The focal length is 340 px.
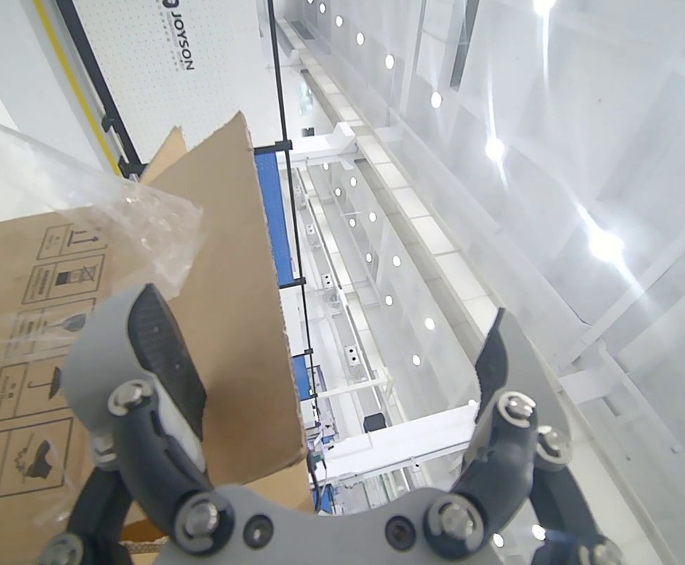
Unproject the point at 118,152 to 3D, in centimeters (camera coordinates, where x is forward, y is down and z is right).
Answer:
(215.3, -86.1, -147.9)

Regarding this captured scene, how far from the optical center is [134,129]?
2.055 m

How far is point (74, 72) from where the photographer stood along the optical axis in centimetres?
171.5

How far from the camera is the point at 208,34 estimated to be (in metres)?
1.827

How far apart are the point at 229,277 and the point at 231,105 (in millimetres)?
2357

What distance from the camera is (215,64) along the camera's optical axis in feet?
6.363

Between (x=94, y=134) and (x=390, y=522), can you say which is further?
(x=94, y=134)

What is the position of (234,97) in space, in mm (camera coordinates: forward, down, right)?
(2097, -1163, -679)

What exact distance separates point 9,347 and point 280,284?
10.437ft

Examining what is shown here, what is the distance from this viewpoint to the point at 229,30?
184.1 centimetres

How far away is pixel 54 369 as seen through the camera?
0.567 ft

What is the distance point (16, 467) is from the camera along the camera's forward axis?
143mm

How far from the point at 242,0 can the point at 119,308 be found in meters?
2.312

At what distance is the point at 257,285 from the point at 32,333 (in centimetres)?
15.3

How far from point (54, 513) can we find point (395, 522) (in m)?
0.169

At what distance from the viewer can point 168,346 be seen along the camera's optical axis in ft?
0.328

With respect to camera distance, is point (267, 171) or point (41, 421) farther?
point (267, 171)

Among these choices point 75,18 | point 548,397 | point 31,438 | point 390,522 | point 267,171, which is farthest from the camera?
point 267,171

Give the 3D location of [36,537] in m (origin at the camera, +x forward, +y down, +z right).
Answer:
(0.128, 0.111, -0.134)

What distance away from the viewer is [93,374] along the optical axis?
0.245 feet

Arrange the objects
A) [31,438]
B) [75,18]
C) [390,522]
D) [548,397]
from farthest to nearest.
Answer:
[75,18]
[31,438]
[548,397]
[390,522]

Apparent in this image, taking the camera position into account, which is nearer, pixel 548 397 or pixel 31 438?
pixel 548 397

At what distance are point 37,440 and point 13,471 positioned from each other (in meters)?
0.016
